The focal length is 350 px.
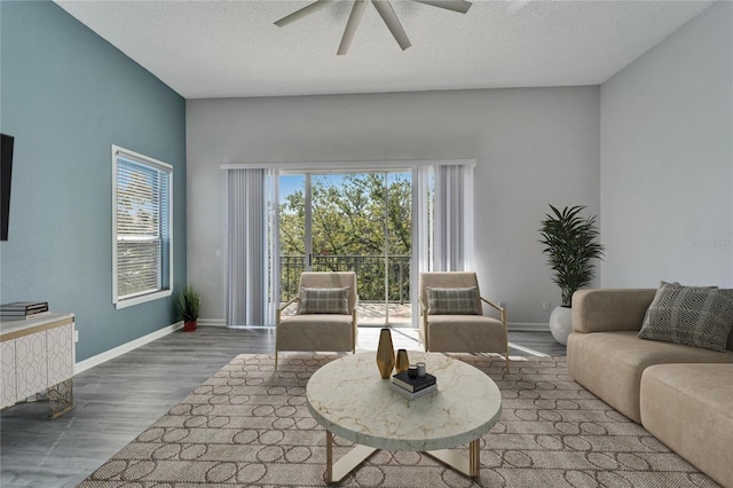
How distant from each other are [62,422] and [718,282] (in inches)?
200

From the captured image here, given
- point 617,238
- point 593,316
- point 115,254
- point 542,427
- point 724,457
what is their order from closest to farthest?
point 724,457 → point 542,427 → point 593,316 → point 115,254 → point 617,238

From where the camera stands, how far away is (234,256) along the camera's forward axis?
4.84 meters

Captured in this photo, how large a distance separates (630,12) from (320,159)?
11.7 ft

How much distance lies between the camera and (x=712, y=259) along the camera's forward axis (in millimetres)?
3055

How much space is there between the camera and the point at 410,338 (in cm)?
434

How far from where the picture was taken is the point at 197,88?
4.65 m

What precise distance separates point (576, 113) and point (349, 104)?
2.99 m

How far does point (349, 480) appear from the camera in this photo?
67.8 inches

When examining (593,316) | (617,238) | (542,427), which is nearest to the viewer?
(542,427)

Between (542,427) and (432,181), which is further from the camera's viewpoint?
(432,181)

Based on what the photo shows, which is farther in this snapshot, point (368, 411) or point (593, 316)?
point (593, 316)

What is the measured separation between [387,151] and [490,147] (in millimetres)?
1374

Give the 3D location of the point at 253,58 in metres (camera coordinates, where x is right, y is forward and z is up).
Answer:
(-1.23, 3.86, 2.01)

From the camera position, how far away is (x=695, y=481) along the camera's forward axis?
171cm

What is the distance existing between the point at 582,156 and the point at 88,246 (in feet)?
18.7

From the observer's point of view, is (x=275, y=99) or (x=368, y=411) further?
(x=275, y=99)

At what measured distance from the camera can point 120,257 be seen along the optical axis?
3.79 metres

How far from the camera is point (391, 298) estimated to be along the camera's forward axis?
5.05 m

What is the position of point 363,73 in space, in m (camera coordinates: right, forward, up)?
(-0.03, 4.23, 2.03)

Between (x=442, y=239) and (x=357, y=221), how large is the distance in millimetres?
1205

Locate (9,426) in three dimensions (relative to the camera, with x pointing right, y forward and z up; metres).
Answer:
(-2.25, 2.23, -1.15)

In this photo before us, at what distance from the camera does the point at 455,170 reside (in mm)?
4656
